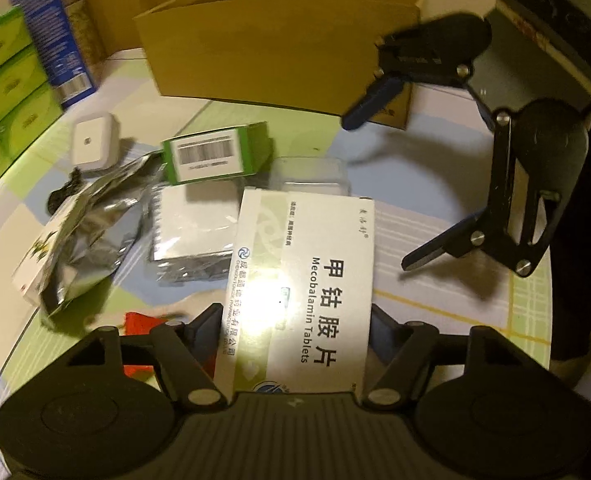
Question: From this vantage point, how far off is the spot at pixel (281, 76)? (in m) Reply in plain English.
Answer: The range from the camera to the spot at pixel (281, 76) is 0.284 m.

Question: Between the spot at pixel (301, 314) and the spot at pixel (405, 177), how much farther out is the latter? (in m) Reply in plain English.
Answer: The difference in camera distance, the spot at pixel (405, 177) minus the spot at pixel (301, 314), is 0.109 m.

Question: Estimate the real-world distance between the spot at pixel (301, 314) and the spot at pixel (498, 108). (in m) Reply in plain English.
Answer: The estimated distance from the spot at pixel (498, 108) to the spot at pixel (301, 314) is 0.143 m.

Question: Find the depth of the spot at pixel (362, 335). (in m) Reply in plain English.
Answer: The depth of the spot at pixel (362, 335) is 0.131 m.

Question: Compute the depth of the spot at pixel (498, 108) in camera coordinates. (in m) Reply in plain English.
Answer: Seen from the camera, the spot at pixel (498, 108) lies at a depth of 0.122 m.

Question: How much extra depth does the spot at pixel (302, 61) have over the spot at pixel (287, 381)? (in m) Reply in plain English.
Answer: The spot at pixel (302, 61) sits deeper in the scene than the spot at pixel (287, 381), by 0.136 m.

